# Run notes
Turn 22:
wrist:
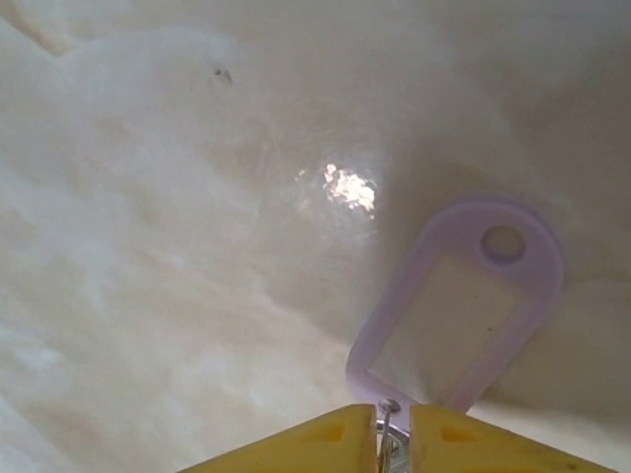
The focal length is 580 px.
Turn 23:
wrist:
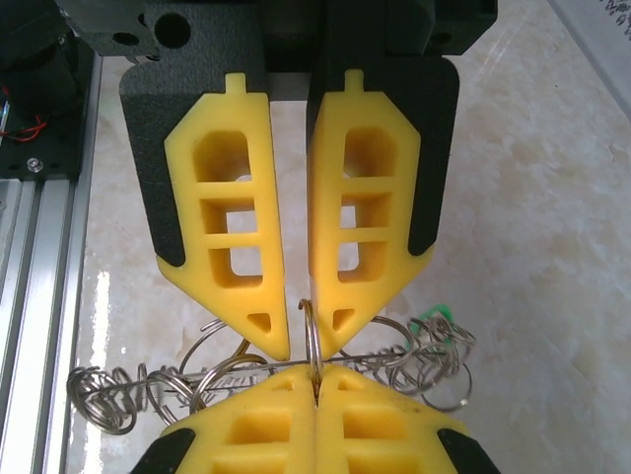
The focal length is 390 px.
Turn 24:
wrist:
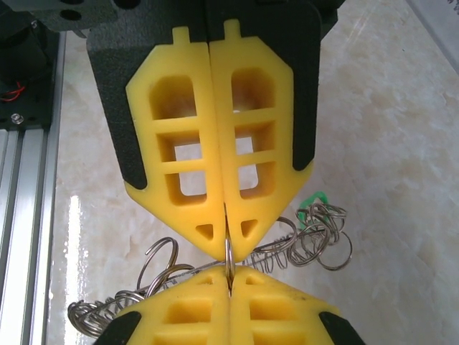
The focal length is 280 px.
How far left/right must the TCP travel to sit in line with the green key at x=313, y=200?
I'd say 113 mm right.
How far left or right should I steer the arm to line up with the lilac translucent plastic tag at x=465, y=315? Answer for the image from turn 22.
Probably 11 mm right.
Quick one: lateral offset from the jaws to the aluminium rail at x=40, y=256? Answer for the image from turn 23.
About 244 mm left, I think.
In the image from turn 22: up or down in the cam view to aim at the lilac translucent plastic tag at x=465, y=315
Move the hand up.
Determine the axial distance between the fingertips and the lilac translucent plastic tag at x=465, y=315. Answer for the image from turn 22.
Estimated 7 mm.
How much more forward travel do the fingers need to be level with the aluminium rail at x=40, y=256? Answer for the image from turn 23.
Looks like 232 mm.
